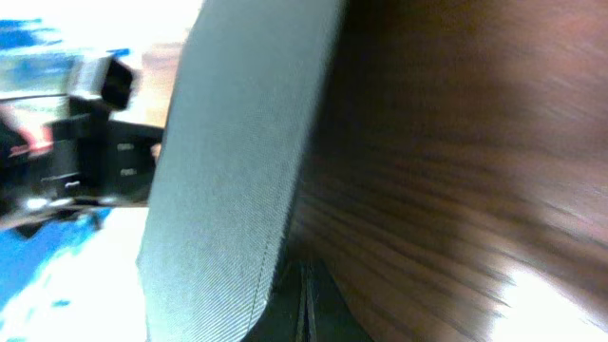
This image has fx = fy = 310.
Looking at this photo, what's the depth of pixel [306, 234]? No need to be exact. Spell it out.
eighteen centimetres

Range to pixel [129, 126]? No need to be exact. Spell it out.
twenty-five centimetres

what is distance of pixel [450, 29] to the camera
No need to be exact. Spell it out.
ten centimetres

